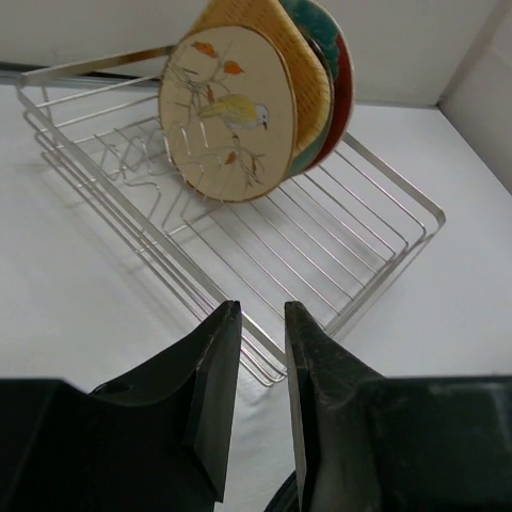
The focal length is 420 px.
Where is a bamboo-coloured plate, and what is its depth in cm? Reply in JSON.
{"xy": [227, 100], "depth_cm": 47.4}
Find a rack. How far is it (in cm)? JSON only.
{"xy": [324, 242], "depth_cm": 57.2}
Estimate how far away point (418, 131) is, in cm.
85.9
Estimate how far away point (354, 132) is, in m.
0.770
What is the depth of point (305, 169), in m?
0.526
